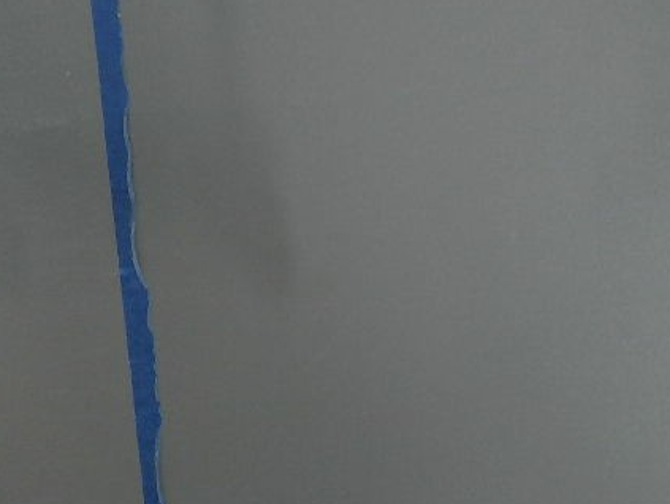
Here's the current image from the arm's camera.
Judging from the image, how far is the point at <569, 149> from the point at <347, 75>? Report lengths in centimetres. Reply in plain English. Best guess: 8.5 cm.
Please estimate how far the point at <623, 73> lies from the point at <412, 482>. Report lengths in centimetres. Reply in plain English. About 17.0 cm apart.
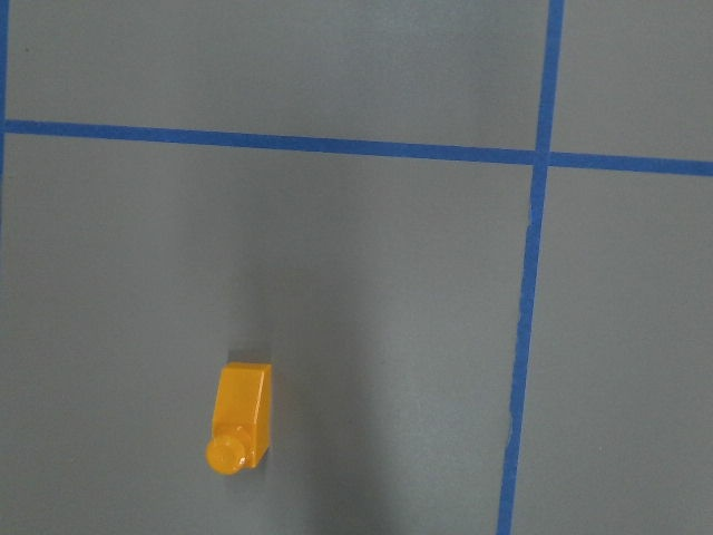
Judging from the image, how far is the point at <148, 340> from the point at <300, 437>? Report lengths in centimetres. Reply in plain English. Best guess: 13.5 cm.
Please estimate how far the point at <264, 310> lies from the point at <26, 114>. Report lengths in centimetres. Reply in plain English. About 23.2 cm apart.
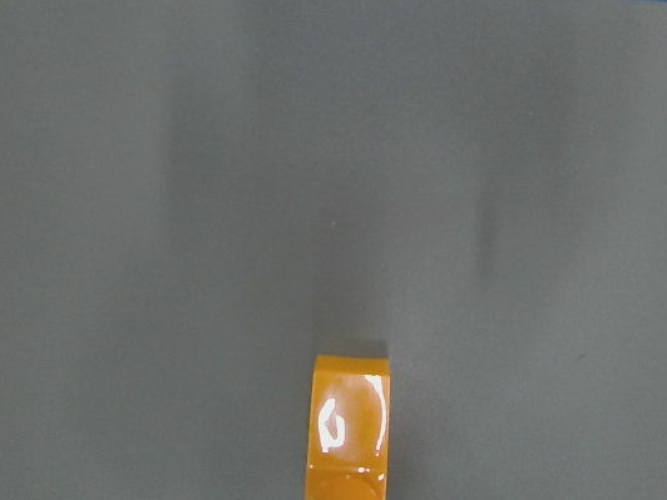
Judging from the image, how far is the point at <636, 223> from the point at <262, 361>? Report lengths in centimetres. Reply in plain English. Best guess: 16.8 cm.
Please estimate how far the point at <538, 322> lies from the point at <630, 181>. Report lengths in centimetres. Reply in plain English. About 7.0 cm apart.
